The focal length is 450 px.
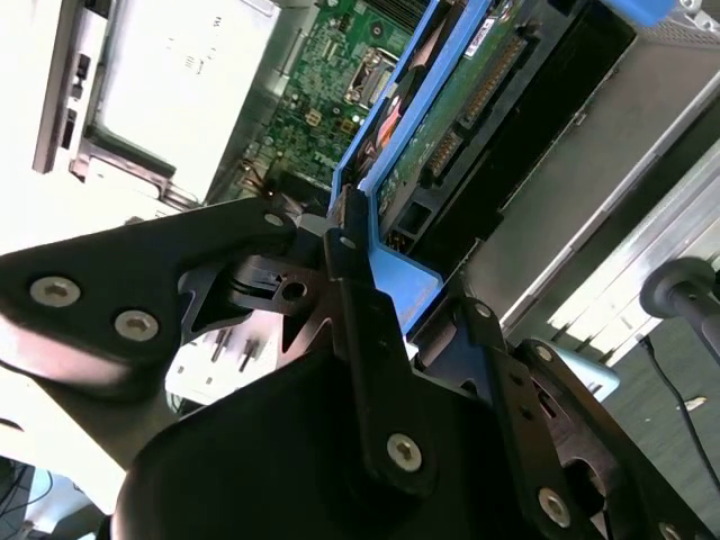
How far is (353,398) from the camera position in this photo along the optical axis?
7.3cm

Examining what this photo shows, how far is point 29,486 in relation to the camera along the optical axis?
188.3 centimetres

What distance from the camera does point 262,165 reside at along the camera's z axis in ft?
1.376

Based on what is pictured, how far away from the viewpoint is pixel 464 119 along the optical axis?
0.404ft

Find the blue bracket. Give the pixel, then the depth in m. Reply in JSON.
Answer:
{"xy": [396, 280], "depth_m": 0.130}

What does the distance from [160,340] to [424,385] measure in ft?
0.166

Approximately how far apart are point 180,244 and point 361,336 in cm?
4.0

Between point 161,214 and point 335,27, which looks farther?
point 335,27

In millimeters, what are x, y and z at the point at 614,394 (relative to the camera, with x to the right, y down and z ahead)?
(1028, 514, 1773)

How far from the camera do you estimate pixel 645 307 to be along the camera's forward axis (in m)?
0.528

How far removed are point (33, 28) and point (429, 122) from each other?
0.234 meters

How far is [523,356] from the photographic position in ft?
0.395

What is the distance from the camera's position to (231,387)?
605mm

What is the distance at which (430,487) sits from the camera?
6.4 centimetres

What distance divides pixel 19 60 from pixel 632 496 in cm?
33.5

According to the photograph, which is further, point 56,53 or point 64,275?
point 56,53

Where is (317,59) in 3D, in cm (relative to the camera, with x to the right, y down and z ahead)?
(-3.5, -17.9, 38.4)

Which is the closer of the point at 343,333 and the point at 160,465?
the point at 160,465
